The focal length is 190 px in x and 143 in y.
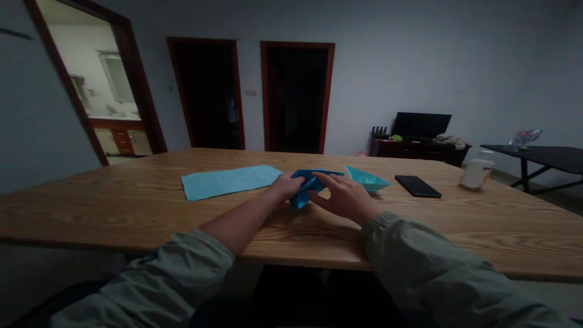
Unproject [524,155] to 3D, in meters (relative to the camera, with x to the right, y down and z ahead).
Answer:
(1.879, -0.089, 1.338)

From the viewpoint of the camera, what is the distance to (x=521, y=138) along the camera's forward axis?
1.287m

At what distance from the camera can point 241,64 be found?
236.3 centimetres

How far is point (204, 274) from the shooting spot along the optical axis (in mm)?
233

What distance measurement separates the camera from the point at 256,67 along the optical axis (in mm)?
2368

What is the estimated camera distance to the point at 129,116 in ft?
9.538

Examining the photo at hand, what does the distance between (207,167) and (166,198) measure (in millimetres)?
246

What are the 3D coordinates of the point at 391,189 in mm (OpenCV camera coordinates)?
(292, 99, 525)

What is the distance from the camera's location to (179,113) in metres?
2.701

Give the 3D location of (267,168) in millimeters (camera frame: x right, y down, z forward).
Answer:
(-82, 23, 710)

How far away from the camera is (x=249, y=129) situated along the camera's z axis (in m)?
2.772

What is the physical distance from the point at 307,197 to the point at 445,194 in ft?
1.387

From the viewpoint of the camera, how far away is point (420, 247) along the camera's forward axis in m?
0.239

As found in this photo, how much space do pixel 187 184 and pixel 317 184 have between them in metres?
0.371

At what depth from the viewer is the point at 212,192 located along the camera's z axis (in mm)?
522

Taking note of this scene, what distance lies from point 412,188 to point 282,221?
406 millimetres

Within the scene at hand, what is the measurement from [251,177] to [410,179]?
522 mm
